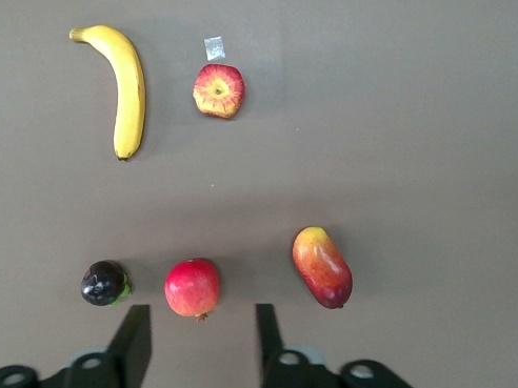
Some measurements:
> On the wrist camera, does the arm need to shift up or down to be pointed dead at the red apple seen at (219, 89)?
up
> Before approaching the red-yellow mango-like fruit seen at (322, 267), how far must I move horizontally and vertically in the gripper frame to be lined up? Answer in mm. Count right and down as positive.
(135, 98)
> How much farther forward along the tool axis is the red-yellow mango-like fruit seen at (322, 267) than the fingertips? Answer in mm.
374
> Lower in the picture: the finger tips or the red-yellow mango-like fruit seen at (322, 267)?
the finger tips
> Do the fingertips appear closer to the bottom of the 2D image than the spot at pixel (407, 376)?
no
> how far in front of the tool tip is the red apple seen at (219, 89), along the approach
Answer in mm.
368
